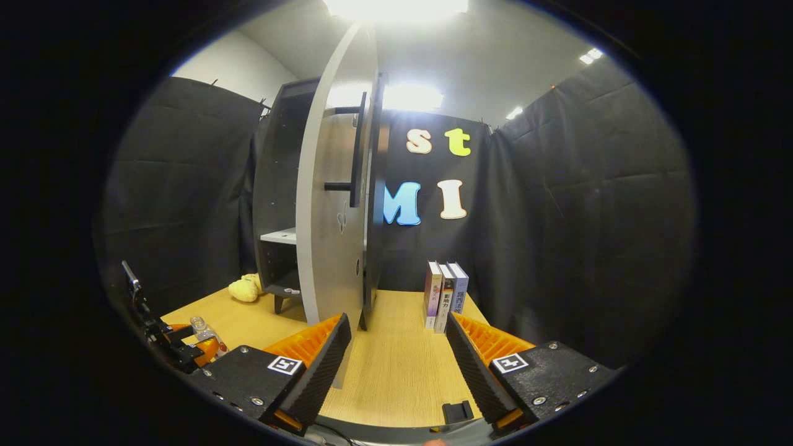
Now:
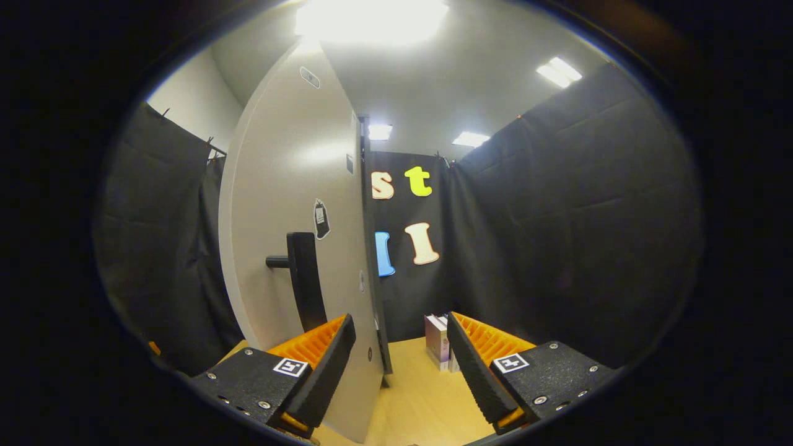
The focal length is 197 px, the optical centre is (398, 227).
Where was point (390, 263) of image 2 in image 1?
[417, 213]
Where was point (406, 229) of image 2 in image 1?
[439, 184]
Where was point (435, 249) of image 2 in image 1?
[464, 207]
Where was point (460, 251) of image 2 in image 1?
[489, 212]
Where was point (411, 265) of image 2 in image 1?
[437, 218]
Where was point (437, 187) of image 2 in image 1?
[476, 149]
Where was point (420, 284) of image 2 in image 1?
[442, 238]
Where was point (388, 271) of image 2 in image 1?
[413, 220]
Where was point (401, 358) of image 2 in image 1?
[394, 306]
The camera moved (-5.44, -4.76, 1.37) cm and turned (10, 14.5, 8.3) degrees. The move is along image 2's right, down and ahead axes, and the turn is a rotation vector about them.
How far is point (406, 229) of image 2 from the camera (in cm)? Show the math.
Match in image 1: (439, 184)
Lens distortion: small
With the camera's turn undone = (439, 184) rotated by (-10, -14.5, -8.3) degrees = (384, 218)
Disparity in x = 384 - 406 = -22 px
Pixels from centre = 384 - 398 = -14 px
Depth = (focal length × move right - pixels from centre × move ahead) / disparity = (197 × (-5.44) - (-14) × 1.37) / (-22) = (-1071.68 - (-19.18)) / (-22) = -1052.5 / (-22) = 47.8 cm
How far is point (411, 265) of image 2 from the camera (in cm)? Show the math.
Match in image 1: (437, 218)
Lens distortion: small
With the camera's turn undone = (437, 218) rotated by (-10, -14.5, -8.3) degrees = (388, 251)
Disparity in x = 388 - 411 = -23 px
Pixels from centre = 388 - 398 = -10 px
Depth = (focal length × move right - pixels from centre × move ahead) / disparity = (197 × (-5.44) - (-10) × 1.37) / (-23) = (-1071.68 - (-13.7)) / (-23) = -1057.98 / (-23) = 46.0 cm
